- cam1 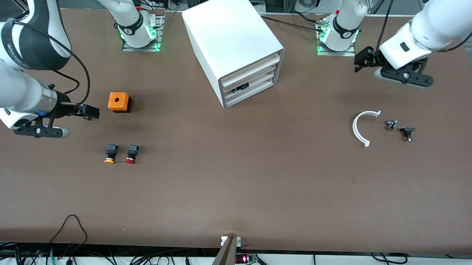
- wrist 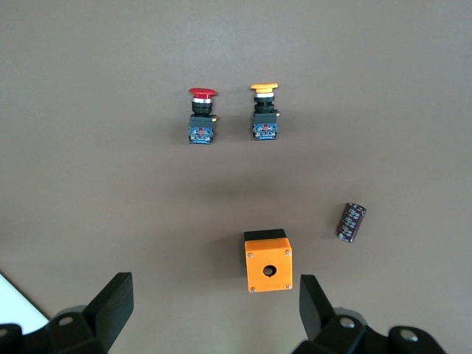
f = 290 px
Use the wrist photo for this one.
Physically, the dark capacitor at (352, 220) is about 3 inches in length.
